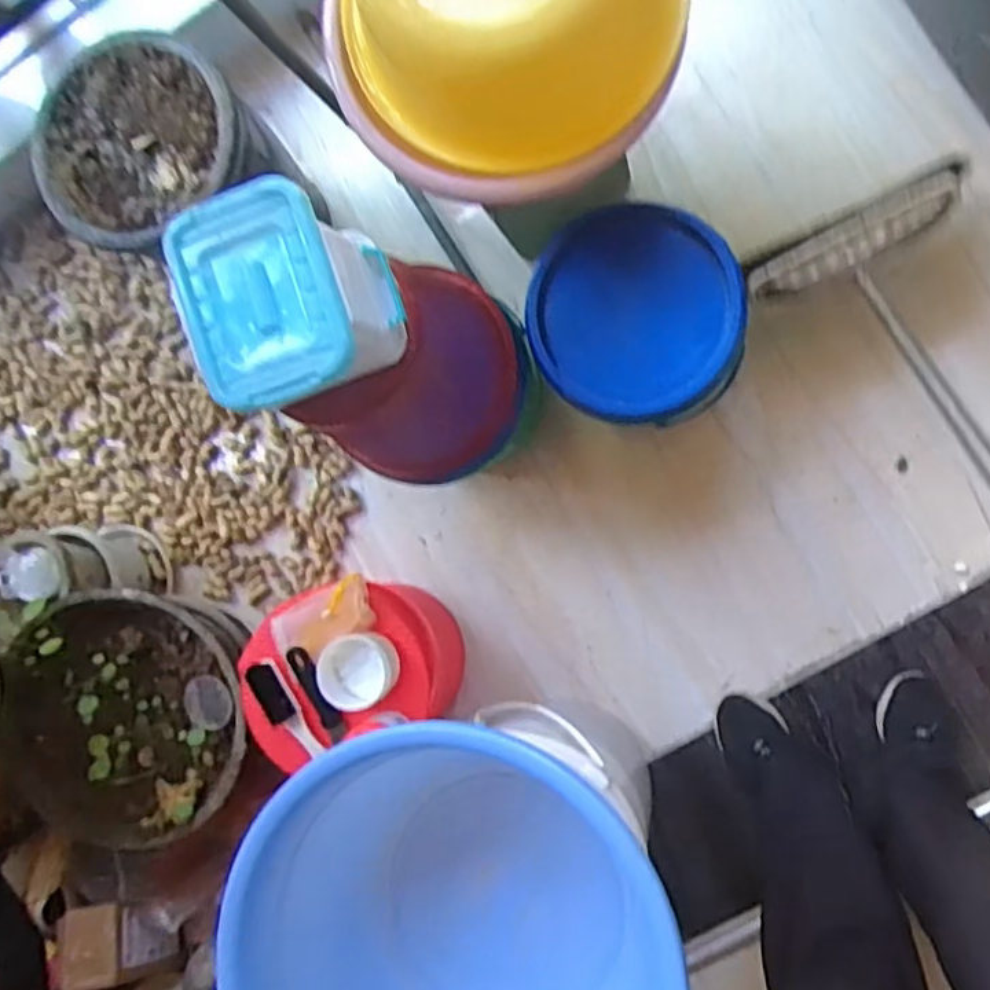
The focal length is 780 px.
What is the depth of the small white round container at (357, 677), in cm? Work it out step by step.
Edges: (315, 672), (399, 672)
Real span ≈ 10.3 cm
Span in the image = 399 − 315 = 84 px
Distance = focal length × real span / span in the image = 780 × 10.3 / 84 = 95.6 cm
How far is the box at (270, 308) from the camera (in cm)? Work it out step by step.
Edges: (242, 184), (322, 393)
Real span ≈ 19.2 cm
Span in the image = √((322 − 242)² + (393 − 184)²) = 224 px
Distance = focal length × real span / span in the image = 780 × 19.2 / 224 = 66.9 cm
